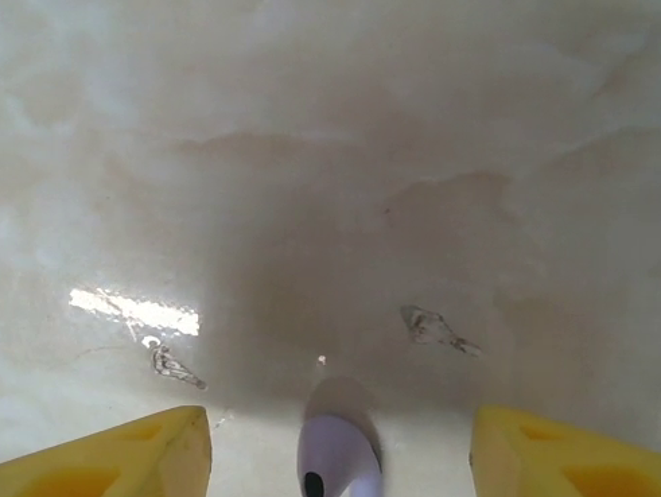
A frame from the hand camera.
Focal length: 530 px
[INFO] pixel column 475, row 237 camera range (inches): 3.6
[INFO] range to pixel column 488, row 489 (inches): 3.4
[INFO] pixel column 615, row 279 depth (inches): 3.6
